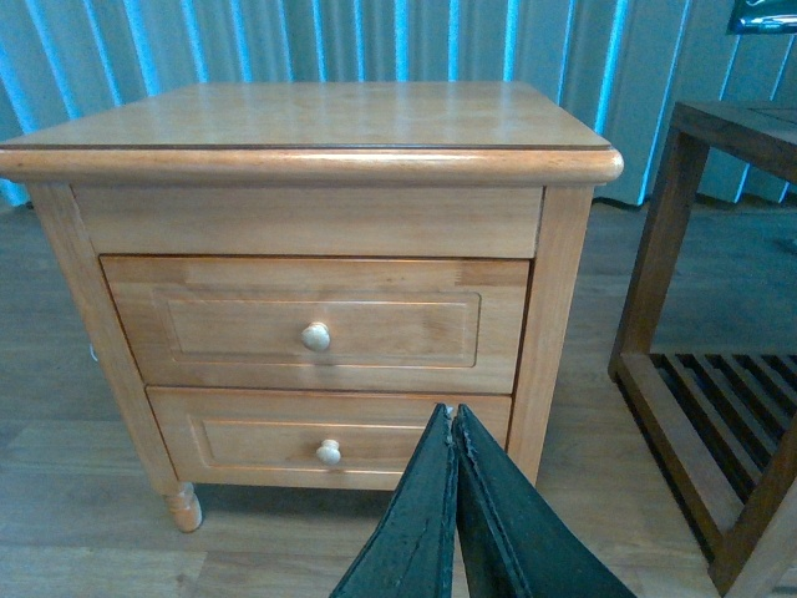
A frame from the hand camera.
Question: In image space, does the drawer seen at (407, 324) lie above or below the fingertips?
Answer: Above

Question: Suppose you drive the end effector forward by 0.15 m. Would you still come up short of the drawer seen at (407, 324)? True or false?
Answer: True

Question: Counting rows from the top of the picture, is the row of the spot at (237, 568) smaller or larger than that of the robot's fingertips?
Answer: Larger

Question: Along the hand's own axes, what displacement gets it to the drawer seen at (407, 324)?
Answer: 0.001 m to the left, 0.170 m down, 0.303 m forward

